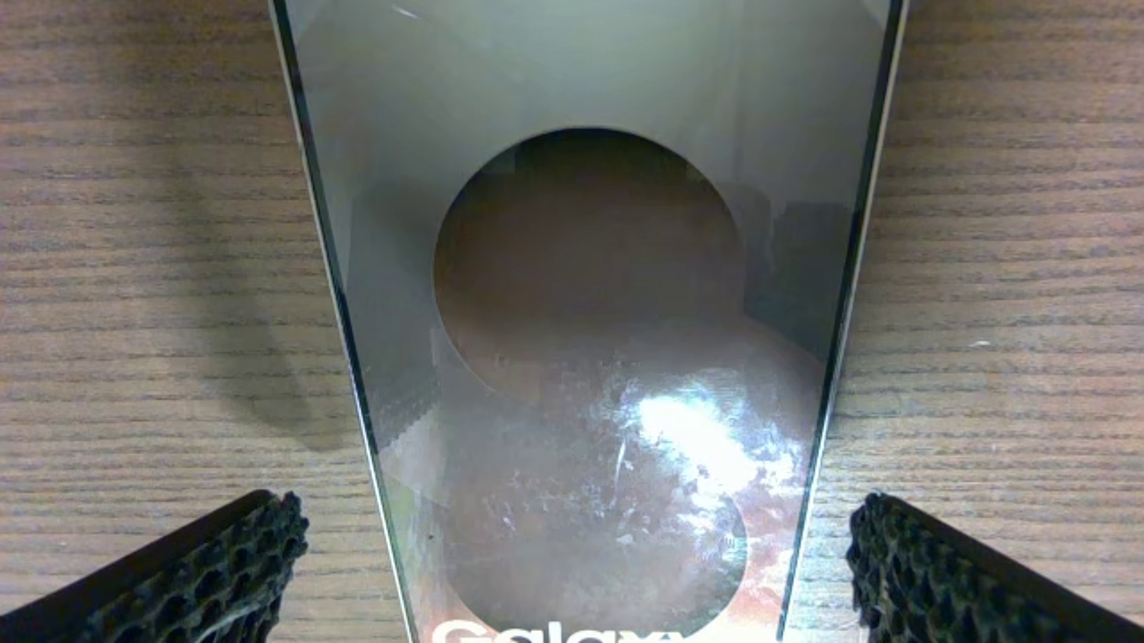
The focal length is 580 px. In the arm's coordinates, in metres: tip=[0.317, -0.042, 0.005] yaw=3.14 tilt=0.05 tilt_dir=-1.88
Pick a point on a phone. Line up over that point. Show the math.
Phone: pixel (590, 268)
Where the gripper would land: (570, 471)
Offset right in the picture ≈ 0.003 m
Offset up in the picture ≈ 0.040 m
Picture right, in the arm's axes = (cos(yaw), sin(yaw)) = (cos(3.14), sin(3.14)) = (-1.000, 0.002)
Picture up, in the arm's axes = (-sin(yaw), cos(yaw)) = (-0.002, -1.000)
Move = offset right × picture right + offset up × picture up = 0.003 × (-1.000, 0.002) + 0.040 × (-0.002, -1.000) = (-0.003, -0.040) m
Goal = tip + move = (0.317, -0.042) + (-0.003, -0.040) = (0.314, -0.082) m
Length of the move = √((-0.003)² + (-0.040)²) = 0.040 m
Lined up before moving (within 0.02 m)? 0.040 ≥ 0.02, so no
